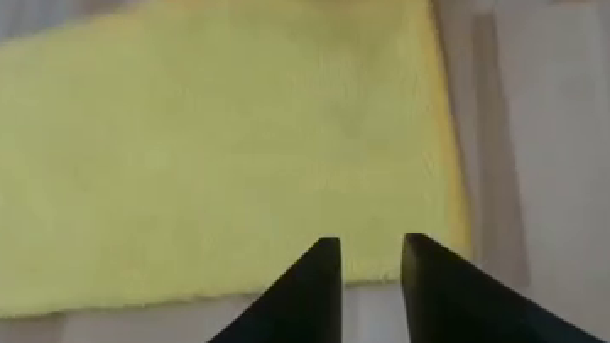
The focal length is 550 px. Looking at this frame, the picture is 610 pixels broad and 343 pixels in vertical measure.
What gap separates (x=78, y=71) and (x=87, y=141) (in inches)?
1.71

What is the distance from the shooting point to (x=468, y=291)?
0.08 meters

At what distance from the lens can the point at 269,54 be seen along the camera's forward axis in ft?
0.82

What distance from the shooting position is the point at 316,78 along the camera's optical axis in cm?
23.7

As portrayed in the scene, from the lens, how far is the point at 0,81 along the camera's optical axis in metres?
0.31

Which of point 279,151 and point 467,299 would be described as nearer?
point 467,299

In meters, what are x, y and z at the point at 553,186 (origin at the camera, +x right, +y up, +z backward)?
(0.087, -0.005, -0.188)

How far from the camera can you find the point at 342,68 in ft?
0.77

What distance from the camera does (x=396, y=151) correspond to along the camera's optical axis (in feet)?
0.70

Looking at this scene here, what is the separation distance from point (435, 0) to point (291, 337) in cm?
19.5

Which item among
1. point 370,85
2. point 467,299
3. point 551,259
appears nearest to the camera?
point 467,299

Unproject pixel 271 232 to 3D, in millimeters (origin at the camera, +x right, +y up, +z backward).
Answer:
(-14, -25, -222)

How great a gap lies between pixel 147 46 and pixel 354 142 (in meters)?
0.13

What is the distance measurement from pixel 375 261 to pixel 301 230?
33mm

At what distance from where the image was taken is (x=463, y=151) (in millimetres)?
204

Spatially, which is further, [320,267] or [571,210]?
[571,210]

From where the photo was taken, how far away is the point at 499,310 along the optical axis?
0.07 meters

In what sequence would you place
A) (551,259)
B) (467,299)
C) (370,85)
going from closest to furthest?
(467,299), (551,259), (370,85)

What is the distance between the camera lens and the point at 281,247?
218mm

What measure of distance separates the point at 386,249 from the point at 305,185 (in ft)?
0.14

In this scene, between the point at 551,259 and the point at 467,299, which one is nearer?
the point at 467,299

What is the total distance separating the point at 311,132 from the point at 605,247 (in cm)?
11.7

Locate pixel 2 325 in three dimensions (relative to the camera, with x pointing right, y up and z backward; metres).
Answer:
(-0.141, -0.072, -0.258)
